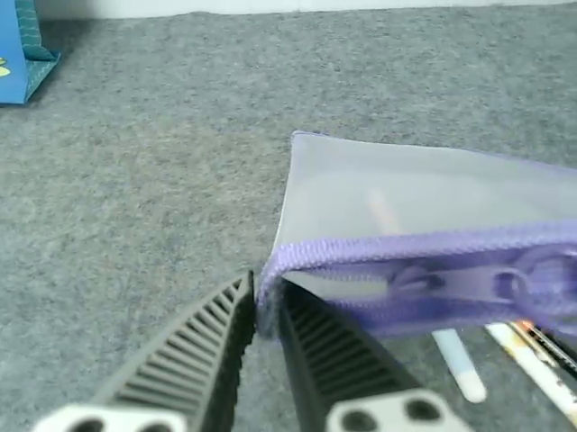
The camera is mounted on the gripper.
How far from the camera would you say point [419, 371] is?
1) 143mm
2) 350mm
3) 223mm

3

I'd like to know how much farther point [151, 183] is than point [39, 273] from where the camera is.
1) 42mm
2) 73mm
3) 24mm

1

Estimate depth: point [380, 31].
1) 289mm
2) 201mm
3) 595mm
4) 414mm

4

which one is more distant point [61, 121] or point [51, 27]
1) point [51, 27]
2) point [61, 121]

1

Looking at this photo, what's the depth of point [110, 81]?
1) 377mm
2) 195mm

1

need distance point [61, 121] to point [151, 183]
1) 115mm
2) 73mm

1

